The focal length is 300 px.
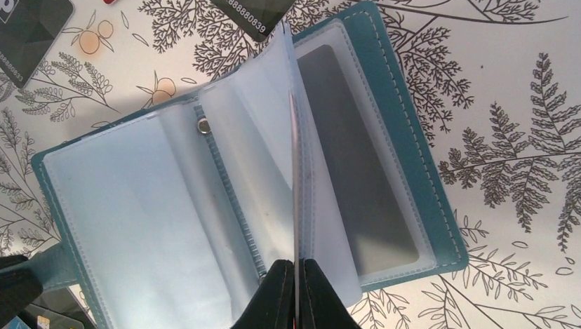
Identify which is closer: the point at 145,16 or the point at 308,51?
the point at 308,51

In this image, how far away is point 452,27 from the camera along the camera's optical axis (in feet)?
0.35

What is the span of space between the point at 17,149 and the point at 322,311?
0.19 meters

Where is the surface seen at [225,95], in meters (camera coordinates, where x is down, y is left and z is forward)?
(-0.027, 0.026, 0.120)

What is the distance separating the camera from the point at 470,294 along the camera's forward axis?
4.50 inches

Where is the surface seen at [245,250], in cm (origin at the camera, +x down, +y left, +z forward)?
(3.5, 1.8, 12.3)

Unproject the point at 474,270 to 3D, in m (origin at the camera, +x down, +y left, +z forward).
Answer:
(0.041, -0.070, 0.113)

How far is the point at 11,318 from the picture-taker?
123mm

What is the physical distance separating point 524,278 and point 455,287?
0.02m

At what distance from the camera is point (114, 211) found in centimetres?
12.3

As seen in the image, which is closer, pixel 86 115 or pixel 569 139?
pixel 569 139

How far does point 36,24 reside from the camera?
14.9 cm

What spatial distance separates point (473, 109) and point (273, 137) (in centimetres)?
7.4

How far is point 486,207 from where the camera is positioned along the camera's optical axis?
110mm

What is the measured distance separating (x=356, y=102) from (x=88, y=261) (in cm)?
12.7

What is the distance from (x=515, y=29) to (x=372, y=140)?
0.06 meters

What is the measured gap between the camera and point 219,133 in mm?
122

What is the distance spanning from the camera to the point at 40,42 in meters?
0.15

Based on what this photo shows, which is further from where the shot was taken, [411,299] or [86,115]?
[86,115]

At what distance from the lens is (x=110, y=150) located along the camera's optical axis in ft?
0.40

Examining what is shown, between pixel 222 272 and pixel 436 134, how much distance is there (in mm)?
99
